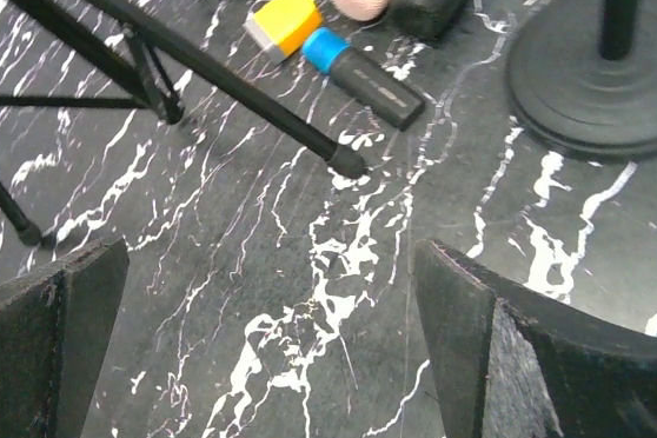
Input: If this photo were cut into a left photo and a right photo, which one, right or left, would the round-based mic holder at [624, 85] mostly be missing from?
Output: left
Input: To move the round-based mic holder at [624, 85] away from the middle of the image, do I slide it left or right?
Output: right
